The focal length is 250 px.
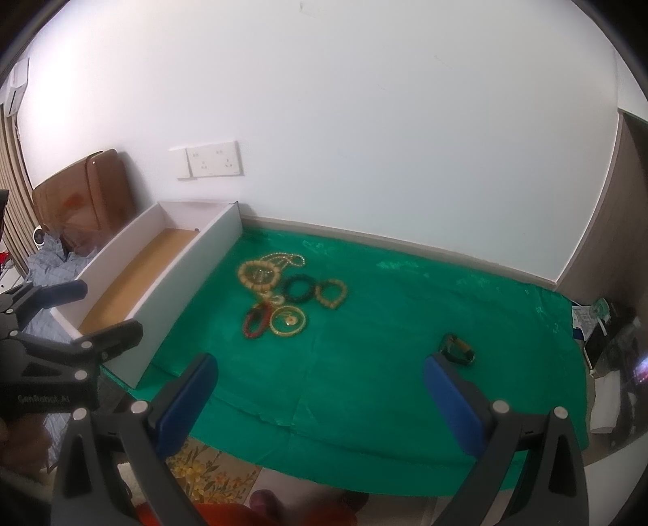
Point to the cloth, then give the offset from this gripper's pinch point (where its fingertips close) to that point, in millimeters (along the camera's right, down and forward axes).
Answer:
(384, 384), offset (101, 128, 222)

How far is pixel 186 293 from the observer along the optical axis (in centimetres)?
46.0

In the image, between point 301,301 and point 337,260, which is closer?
point 301,301

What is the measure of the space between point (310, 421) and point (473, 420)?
30.3cm

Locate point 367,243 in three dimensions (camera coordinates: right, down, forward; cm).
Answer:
(11.1, -7.9, 56.4)

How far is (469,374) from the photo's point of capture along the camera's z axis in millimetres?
346

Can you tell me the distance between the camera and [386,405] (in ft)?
1.069

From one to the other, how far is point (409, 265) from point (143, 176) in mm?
861

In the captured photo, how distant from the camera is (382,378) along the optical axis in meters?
0.360

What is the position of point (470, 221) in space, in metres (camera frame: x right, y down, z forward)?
(0.326, -0.122, 0.457)

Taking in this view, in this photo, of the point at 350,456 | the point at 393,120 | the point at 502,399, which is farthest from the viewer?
the point at 393,120

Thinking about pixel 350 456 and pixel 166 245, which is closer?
pixel 350 456

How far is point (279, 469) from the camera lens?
261 millimetres

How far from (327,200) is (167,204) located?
48.9cm

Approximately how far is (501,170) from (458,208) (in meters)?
0.130

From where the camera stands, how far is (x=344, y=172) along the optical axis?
484 mm

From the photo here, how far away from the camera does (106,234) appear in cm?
65.6

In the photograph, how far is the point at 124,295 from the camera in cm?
48.0
